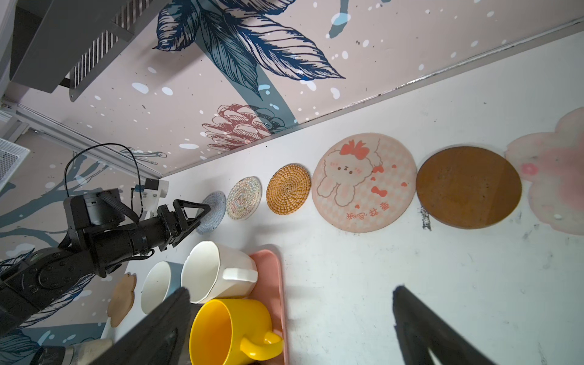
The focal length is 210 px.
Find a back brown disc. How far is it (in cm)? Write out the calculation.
Position in the image: (467, 181)
Edge pixels: (468, 146), (468, 228)
Size in pixels = 228 − 146 = 82 px
Physical size ≈ 10.8 cm
Distance = focal length × physical size ÷ size in pixels = 210 × 10.8 ÷ 82 = 27.7 cm
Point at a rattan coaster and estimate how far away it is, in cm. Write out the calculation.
Position in the image: (289, 186)
Edge pixels: (273, 211), (303, 167)
Size in pixels = √((303 − 273)² + (211 − 167)²) = 53 px
Physical size ≈ 10.7 cm
Distance = focal length × physical size ÷ size in pixels = 210 × 10.7 ÷ 53 = 42.4 cm
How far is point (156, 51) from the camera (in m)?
0.410
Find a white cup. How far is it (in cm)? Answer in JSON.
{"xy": [220, 271], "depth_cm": 29.3}
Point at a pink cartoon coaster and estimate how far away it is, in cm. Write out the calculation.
Position in the image: (363, 179)
Edge pixels: (312, 178), (414, 186)
Size in pixels = √((414 − 312)² + (186 − 178)²) = 102 px
Physical size ≈ 17.5 cm
Distance = focal length × physical size ÷ size in pixels = 210 × 17.5 ÷ 102 = 36.0 cm
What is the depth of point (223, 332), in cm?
31.6
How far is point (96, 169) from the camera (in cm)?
67.4
